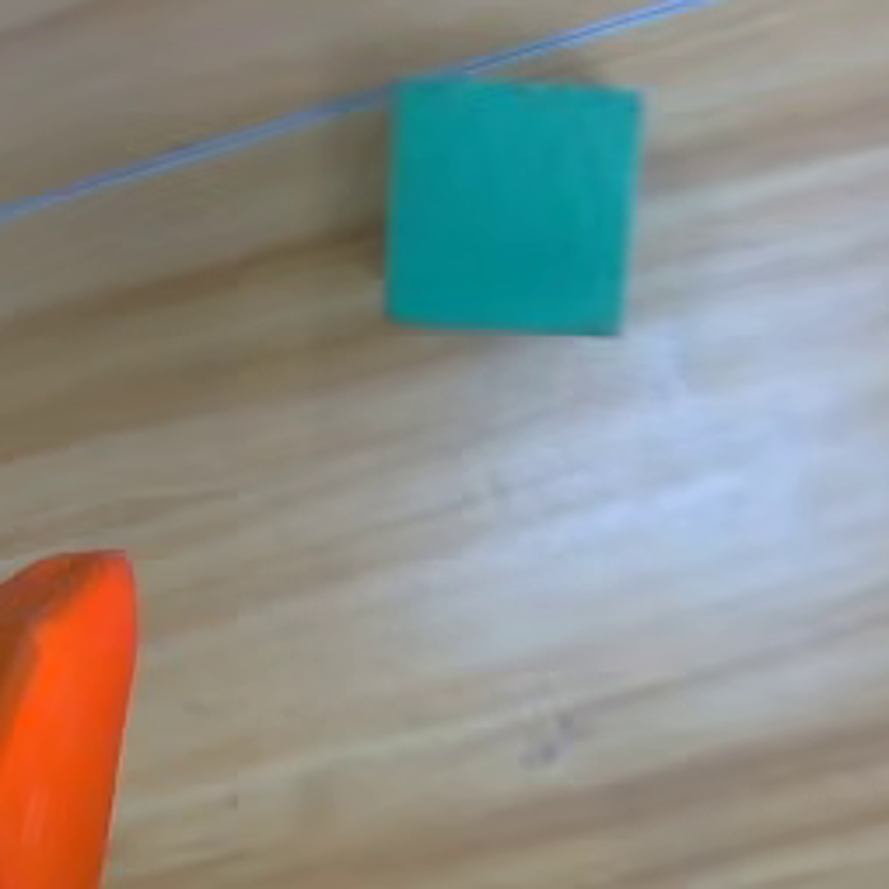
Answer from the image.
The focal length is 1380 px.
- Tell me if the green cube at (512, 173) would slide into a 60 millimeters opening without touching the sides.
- Yes.
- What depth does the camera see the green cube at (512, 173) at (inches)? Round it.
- I'd estimate 9 inches.
